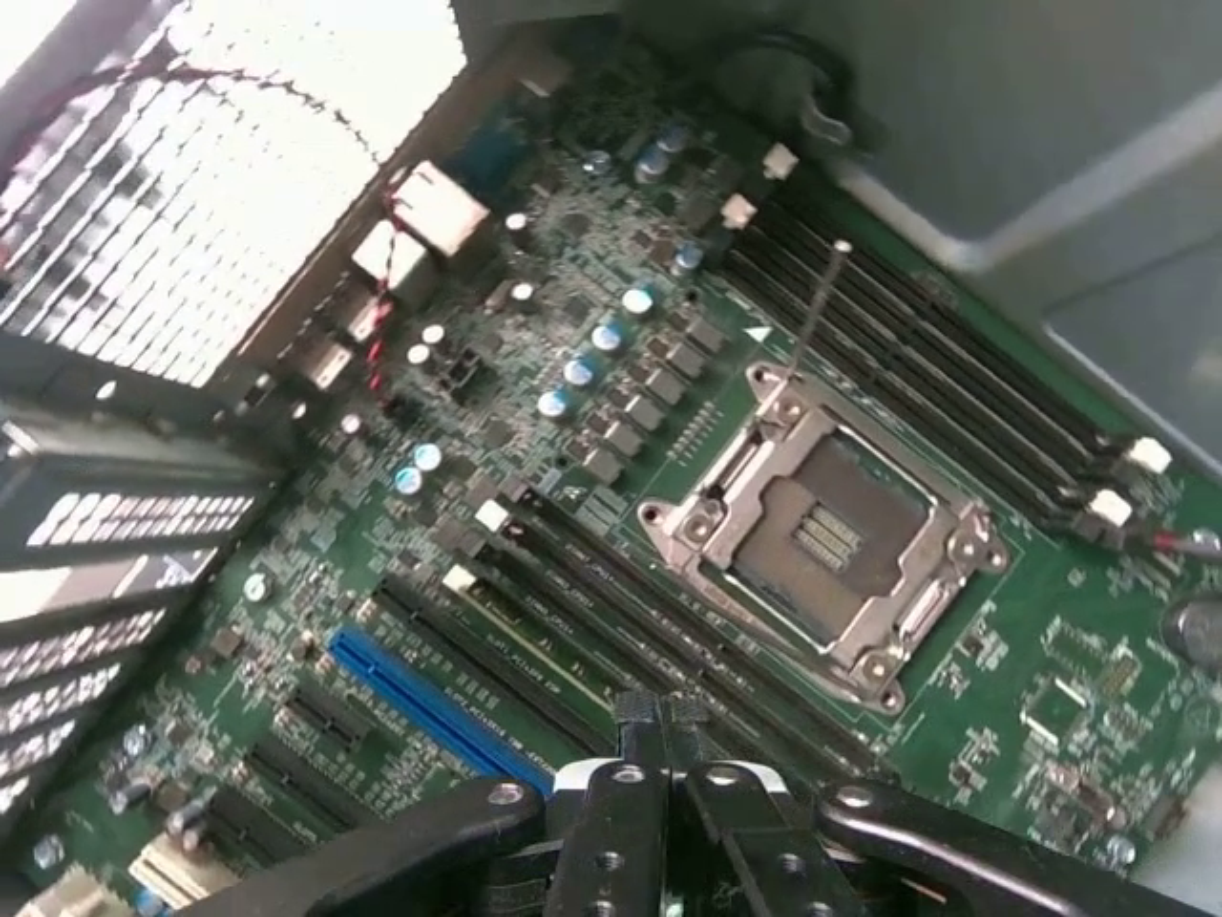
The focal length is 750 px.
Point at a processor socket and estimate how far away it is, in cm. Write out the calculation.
Pixel: (833, 545)
Edges: (721, 457), (932, 623)
Size in pixels = √((932 − 721)² + (623 − 457)²) = 268 px
Physical size ≈ 8.4 cm
Distance from the camera = focal length × physical size ÷ size in pixels = 750 × 8.4 ÷ 268 = 23.5 cm
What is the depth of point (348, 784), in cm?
22.9
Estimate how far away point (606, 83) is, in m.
0.24
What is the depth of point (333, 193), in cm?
18.8
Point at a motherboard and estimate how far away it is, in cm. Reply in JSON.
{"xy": [596, 491], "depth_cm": 23.5}
